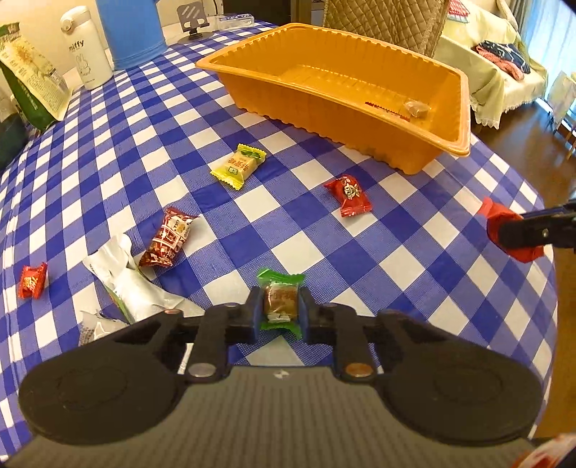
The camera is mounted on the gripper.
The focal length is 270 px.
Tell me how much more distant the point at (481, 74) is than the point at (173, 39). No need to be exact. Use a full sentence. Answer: The point at (481, 74) sits deeper in the scene than the point at (173, 39), by 62 cm.
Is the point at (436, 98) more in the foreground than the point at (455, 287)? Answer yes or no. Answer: no
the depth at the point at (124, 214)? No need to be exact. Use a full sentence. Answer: The point at (124, 214) has a depth from the camera of 21 cm.
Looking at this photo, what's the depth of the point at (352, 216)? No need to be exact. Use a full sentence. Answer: The camera's distance to the point at (352, 216) comes out to 21 cm.
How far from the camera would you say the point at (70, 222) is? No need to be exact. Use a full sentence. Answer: The distance from the camera to the point at (70, 222) is 21 cm.
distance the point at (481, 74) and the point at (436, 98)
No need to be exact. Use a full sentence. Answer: The straight-line distance between the point at (481, 74) and the point at (436, 98) is 155 cm.
